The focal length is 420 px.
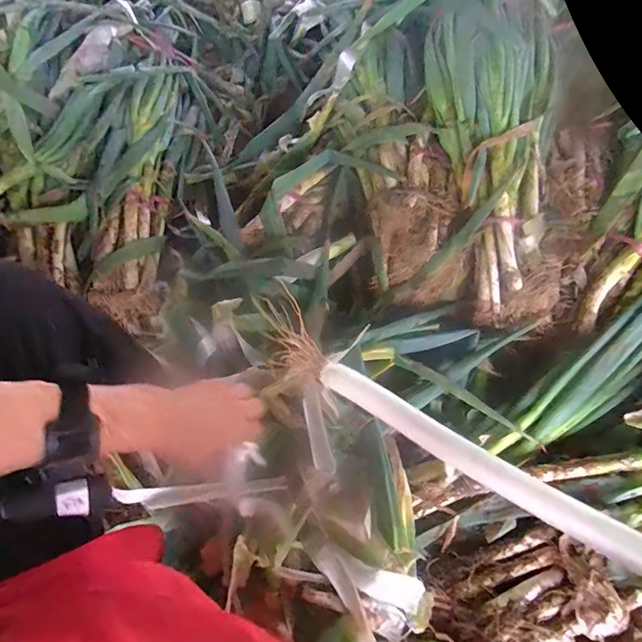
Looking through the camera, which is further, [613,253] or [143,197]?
[143,197]

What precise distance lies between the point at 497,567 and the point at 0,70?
1357mm

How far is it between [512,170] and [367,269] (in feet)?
1.12

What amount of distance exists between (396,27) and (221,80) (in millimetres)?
595

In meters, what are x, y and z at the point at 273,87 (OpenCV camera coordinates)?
(-0.146, -0.718, 1.287)

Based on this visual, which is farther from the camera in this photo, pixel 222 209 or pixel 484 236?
pixel 222 209

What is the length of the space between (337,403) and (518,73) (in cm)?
73.3

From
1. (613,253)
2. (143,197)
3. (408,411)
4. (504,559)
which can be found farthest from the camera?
(143,197)

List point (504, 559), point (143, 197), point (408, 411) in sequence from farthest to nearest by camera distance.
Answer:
1. point (143, 197)
2. point (504, 559)
3. point (408, 411)

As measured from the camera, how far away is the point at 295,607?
58.6 centimetres

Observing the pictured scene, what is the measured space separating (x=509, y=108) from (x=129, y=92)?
876mm

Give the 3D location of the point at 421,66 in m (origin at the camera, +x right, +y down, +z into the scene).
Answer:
(0.221, -0.557, 0.918)

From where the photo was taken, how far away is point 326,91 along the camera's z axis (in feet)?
3.43

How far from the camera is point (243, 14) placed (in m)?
1.41

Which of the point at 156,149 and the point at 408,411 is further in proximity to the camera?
the point at 156,149

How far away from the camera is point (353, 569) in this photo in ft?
1.89

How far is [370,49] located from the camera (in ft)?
3.21

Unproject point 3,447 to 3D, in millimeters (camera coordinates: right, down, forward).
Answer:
(-213, 85, 282)

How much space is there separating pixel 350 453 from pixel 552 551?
356 mm

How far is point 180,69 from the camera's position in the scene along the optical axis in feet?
3.74

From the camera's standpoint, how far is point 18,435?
0.29 metres

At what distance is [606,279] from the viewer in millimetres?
794

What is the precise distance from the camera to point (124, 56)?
3.437ft
